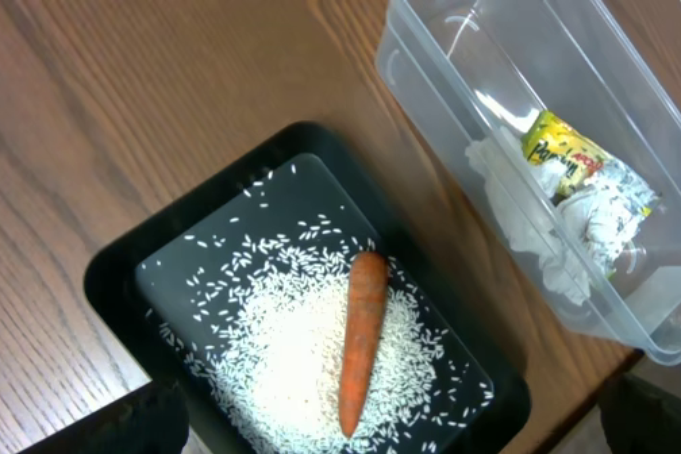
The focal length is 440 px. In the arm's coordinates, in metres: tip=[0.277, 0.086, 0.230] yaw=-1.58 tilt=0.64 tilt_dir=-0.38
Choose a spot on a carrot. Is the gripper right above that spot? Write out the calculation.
Carrot: pixel (368, 276)
Going straight down, the gripper lands at: (303, 329)
Error right in the image ~ 0.042 m
Error up in the image ~ 0.039 m
Image right, in the arm's axes = (cos(yaw), sin(yaw)) = (cos(-1.58), sin(-1.58)) = (-0.009, -1.000)
Image up, in the arm's axes = (-sin(yaw), cos(yaw)) = (1.000, -0.009)
Move = error right * image right + error up * image up = 0.042 * (-0.009, -1.000) + 0.039 * (1.000, -0.009) = (0.039, -0.042) m
New position = tip + move = (0.277, 0.086) + (0.039, -0.042) = (0.316, 0.044) m
Distance to move = sqrt(0.039**2 + (-0.042)**2) = 0.057 m
Lined up (within 0.02 m)? 0.057 >= 0.02, so no
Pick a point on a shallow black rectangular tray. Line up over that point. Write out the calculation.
Shallow black rectangular tray: pixel (119, 292)
Going straight down, the gripper lands at: (303, 329)
Error right in the image ~ -0.122 m
Error up in the image ~ 0.025 m
Image right, in the arm's axes = (cos(yaw), sin(yaw)) = (cos(-1.58), sin(-1.58)) = (-0.009, -1.000)
Image up, in the arm's axes = (-sin(yaw), cos(yaw)) = (1.000, -0.009)
Move = error right * image right + error up * image up = -0.122 * (-0.009, -1.000) + 0.025 * (1.000, -0.009) = (0.026, 0.122) m
New position = tip + move = (0.277, 0.086) + (0.026, 0.122) = (0.303, 0.208) m
Distance to move = sqrt(0.026**2 + 0.122**2) = 0.125 m
Lined up already (within 0.02 m)? 0.125 >= 0.02, so no
